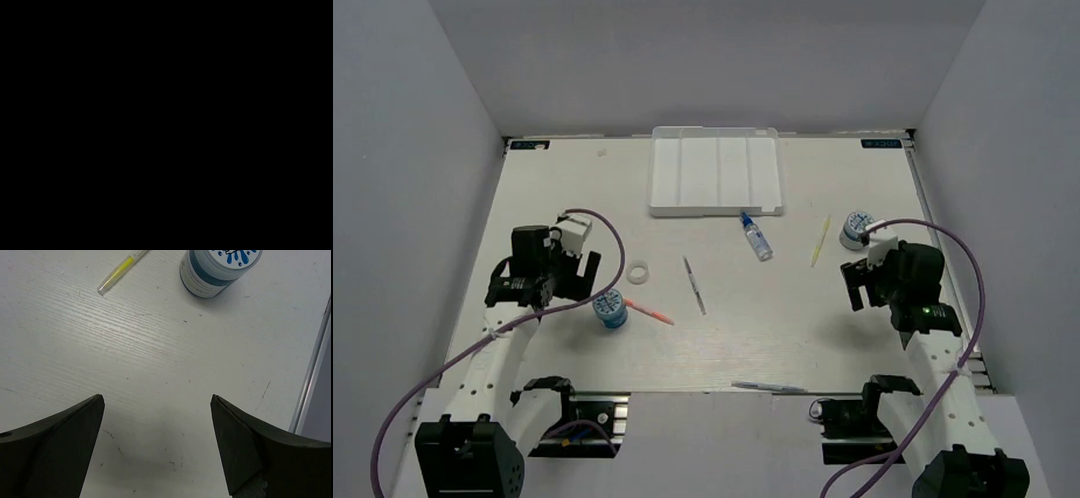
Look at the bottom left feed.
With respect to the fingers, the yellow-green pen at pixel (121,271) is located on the left.
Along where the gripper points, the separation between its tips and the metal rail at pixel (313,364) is 11.7 cm.
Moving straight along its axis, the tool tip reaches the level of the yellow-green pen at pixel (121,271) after 15.7 cm.
